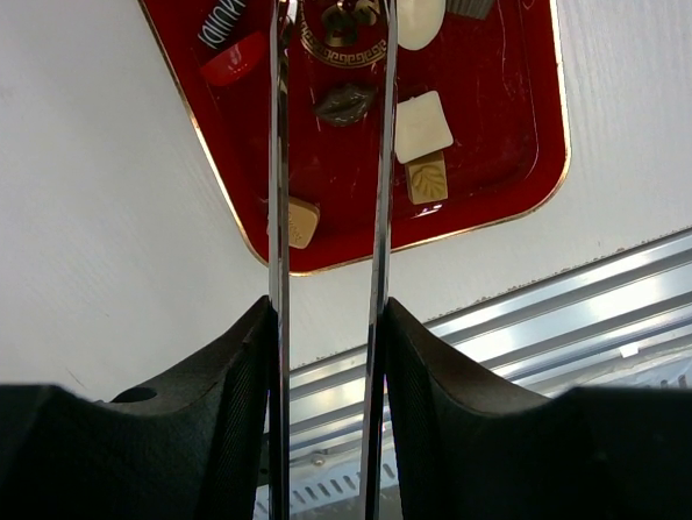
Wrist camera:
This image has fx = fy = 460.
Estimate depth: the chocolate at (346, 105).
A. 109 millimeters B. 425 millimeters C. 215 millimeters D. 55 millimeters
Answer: C
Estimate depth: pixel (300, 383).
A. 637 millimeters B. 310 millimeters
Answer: B
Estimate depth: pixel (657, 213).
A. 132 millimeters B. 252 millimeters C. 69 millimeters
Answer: B
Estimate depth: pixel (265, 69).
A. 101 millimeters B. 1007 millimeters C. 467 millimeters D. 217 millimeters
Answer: D
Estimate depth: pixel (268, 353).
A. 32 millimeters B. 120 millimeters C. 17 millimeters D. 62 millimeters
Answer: B
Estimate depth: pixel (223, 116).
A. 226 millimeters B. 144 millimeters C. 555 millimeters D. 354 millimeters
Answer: A
